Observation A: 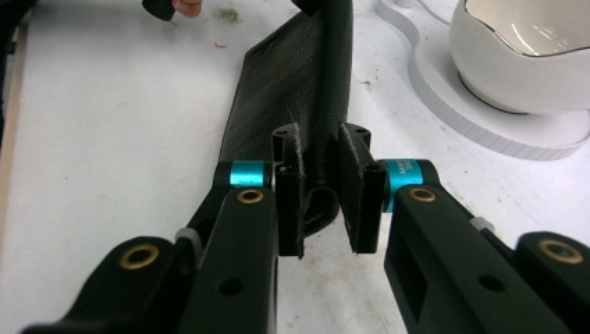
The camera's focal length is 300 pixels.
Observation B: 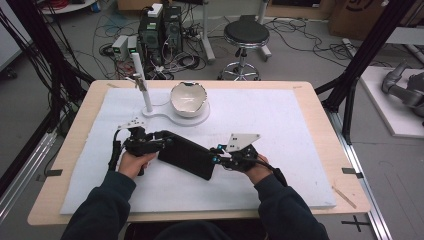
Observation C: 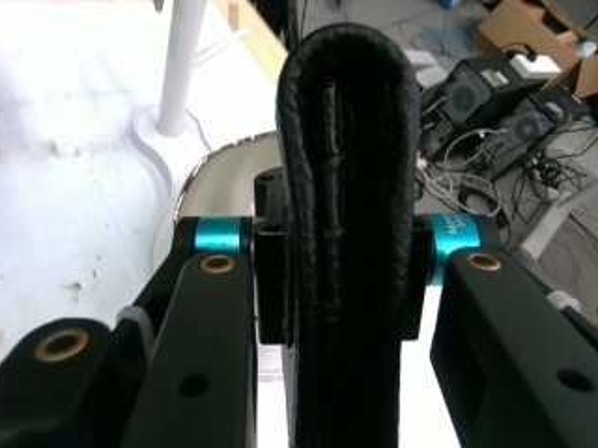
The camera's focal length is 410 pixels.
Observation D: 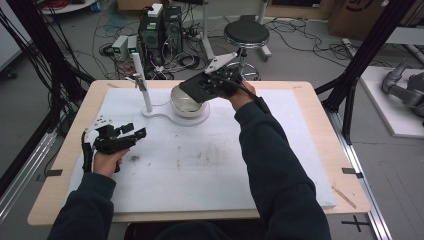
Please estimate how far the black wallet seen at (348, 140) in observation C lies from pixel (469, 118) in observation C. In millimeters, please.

1493

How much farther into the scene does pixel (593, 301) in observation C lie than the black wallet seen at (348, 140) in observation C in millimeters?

1382

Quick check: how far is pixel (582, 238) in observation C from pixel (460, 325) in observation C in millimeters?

1938

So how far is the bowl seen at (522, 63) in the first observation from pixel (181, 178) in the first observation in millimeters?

233

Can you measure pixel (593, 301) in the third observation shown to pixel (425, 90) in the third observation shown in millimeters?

984

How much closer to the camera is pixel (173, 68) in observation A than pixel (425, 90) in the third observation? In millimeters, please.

1317

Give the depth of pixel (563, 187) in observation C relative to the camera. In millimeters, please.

1762

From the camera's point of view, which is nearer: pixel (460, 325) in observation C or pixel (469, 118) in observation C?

pixel (460, 325) in observation C

